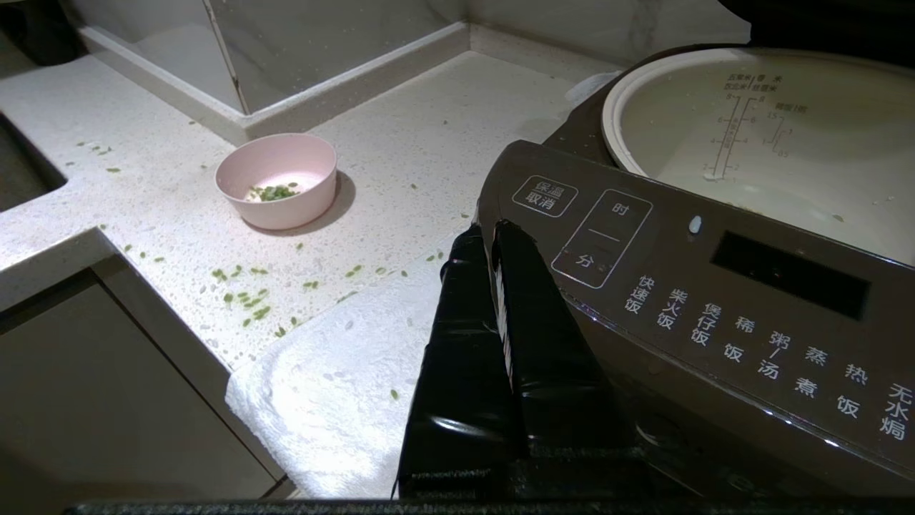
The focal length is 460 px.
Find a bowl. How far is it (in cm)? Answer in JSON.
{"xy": [287, 162], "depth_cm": 50.4}
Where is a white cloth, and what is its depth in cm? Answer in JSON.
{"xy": [309, 395], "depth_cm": 32.6}
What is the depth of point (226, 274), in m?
0.42
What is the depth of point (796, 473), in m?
0.12
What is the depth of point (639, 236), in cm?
16.4
